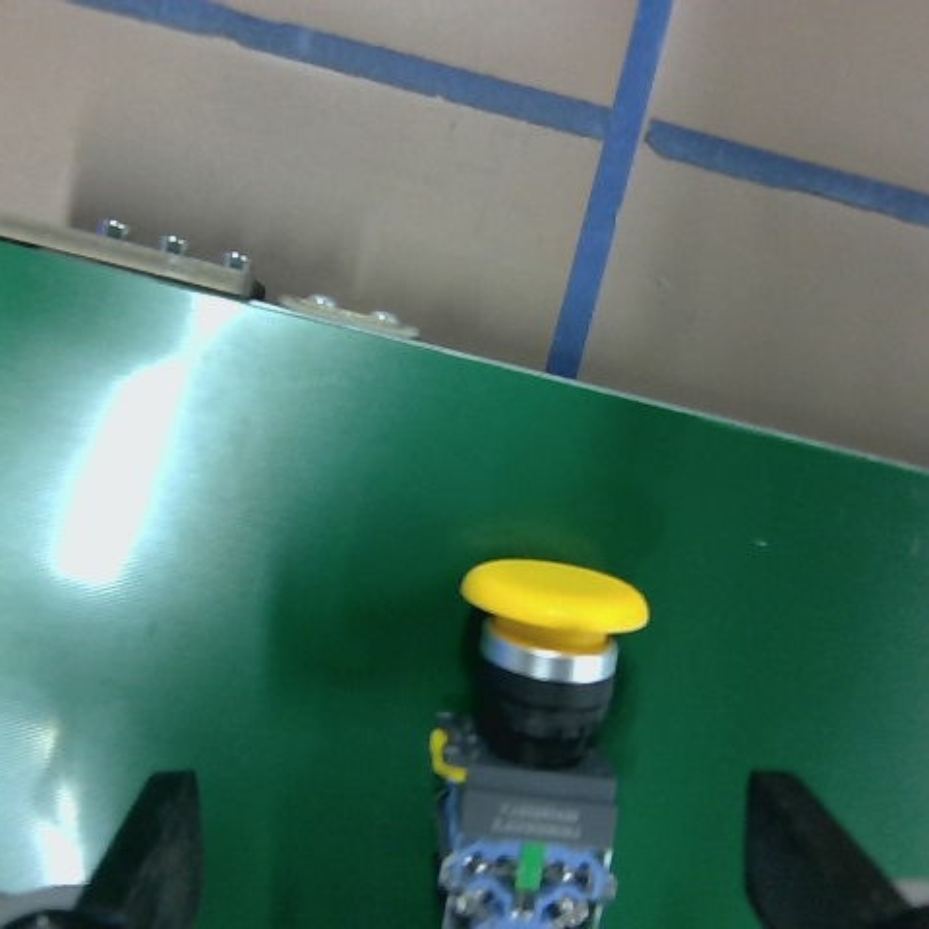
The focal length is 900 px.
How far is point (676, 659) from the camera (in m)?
0.216
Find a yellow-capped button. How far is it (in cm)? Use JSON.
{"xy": [546, 604], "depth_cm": 19.5}
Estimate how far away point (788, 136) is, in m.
0.269
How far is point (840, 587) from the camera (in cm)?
21.6
